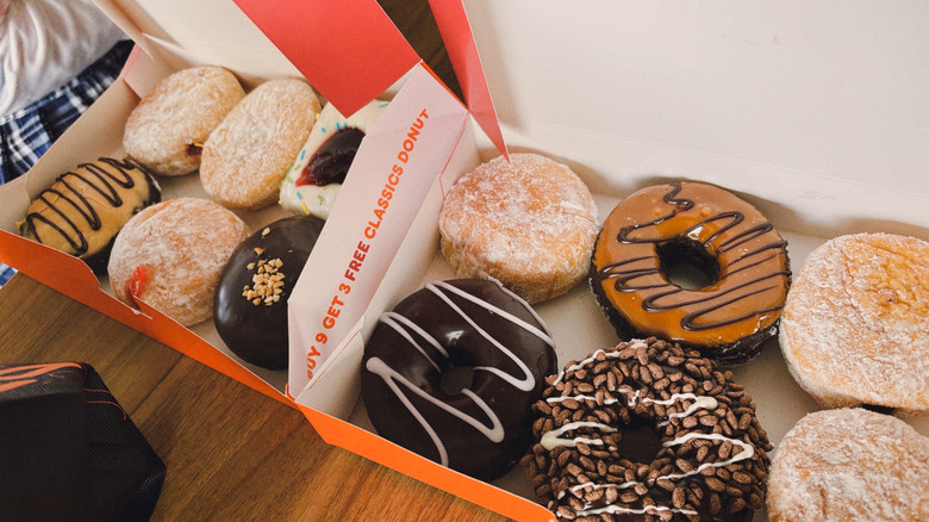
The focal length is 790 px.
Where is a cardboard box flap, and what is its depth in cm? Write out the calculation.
Position in the image: (369, 222)
Edge pixels: (288, 391), (438, 81)
Size in pixels = sqrt((438 - 288)^2 + (391 - 81)^2) = 344 px
True size ≈ 16.3 cm
Depth = focal length * true size / size in pixels = 790 * 16.3 / 344 = 37.4 cm
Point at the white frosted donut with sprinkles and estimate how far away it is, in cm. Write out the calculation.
Position in the image: (326, 159)
Edge pixels: (292, 211), (374, 100)
Size in pixels = sqrt((374 - 292)^2 + (211 - 100)^2) = 138 px
True size ≈ 7.8 cm
Depth = focal length * true size / size in pixels = 790 * 7.8 / 138 = 44.7 cm
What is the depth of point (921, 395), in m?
0.32
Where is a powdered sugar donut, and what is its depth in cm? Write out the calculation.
Position in the image: (861, 322)
Edge pixels: (861, 403), (864, 234)
Size in pixels = sqrt((864 - 861)^2 + (403 - 234)^2) = 169 px
True size ≈ 7.2 cm
Depth = focal length * true size / size in pixels = 790 * 7.2 / 169 = 33.7 cm
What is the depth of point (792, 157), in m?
0.36
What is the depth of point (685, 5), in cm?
32.4
